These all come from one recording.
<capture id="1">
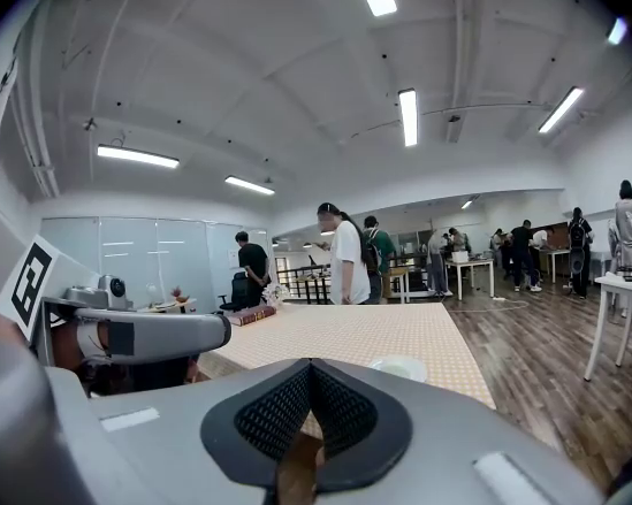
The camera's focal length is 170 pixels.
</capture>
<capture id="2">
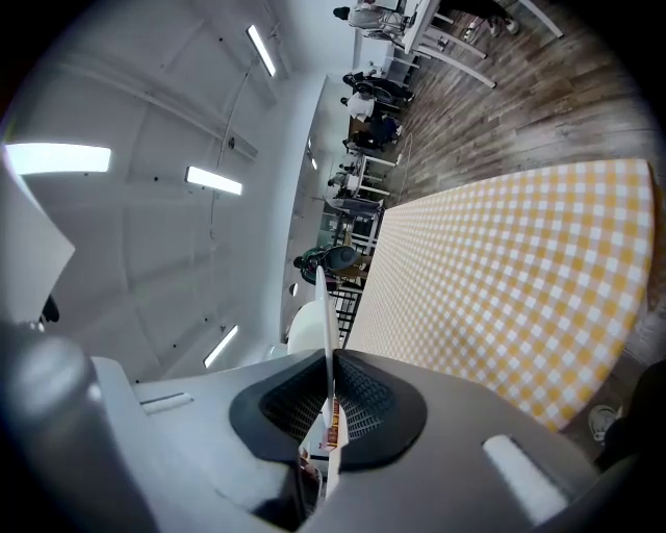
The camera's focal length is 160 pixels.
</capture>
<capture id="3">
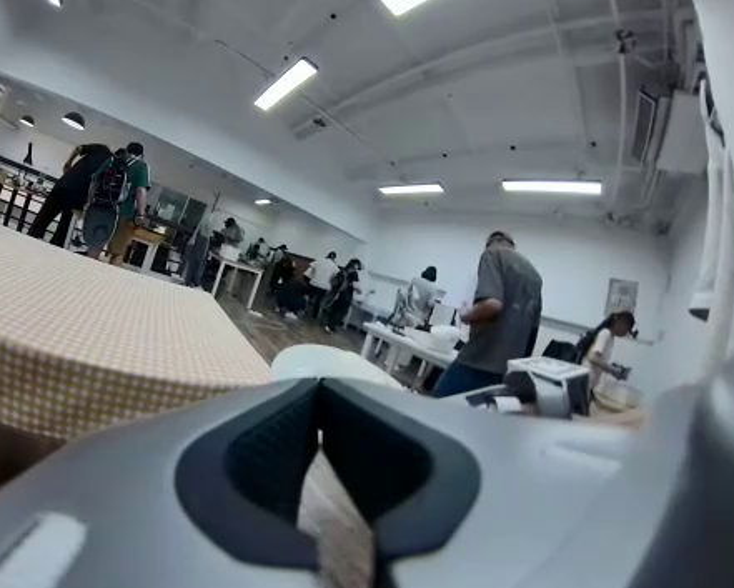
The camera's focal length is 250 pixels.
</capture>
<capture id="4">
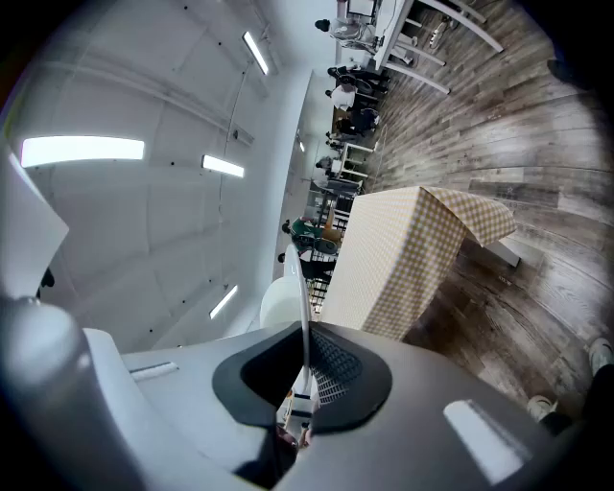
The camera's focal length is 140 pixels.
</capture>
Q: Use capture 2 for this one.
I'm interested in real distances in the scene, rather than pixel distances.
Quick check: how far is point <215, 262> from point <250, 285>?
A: 1.18 m
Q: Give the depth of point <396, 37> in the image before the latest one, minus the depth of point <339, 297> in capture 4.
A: 0.96 m
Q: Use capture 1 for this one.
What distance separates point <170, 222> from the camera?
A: 2.95 m
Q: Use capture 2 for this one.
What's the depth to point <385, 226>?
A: 0.71 m
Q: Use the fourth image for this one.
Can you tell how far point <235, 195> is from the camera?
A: 3.81 m
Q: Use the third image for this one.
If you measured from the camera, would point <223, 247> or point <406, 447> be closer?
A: Point <406, 447>
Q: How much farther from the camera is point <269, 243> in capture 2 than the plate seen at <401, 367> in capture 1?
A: 3.34 m
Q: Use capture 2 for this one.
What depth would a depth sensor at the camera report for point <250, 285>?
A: 4.04 m
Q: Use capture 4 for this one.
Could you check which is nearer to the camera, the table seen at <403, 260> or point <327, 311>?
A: The table seen at <403, 260>
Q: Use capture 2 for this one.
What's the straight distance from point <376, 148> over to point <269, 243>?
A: 4.19 m
